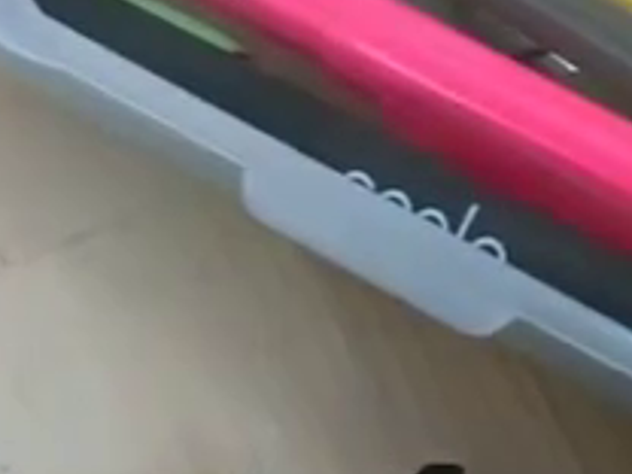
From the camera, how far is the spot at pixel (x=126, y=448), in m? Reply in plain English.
The camera is separated from the spot at pixel (x=126, y=448) by 0.105 metres.

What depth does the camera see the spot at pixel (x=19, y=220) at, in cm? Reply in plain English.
Looking through the camera, the spot at pixel (x=19, y=220) is about 11.5 centimetres away.

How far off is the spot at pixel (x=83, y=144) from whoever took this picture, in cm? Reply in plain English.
In this image, the depth of the spot at pixel (x=83, y=144) is roughly 11.8 centimetres.

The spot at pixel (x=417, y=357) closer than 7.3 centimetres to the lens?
No

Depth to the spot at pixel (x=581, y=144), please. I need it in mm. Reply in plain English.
The distance between the lens and the spot at pixel (x=581, y=144) is 81 millimetres.

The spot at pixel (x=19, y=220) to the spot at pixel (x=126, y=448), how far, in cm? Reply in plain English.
The spot at pixel (x=19, y=220) and the spot at pixel (x=126, y=448) sit about 2.8 centimetres from each other.

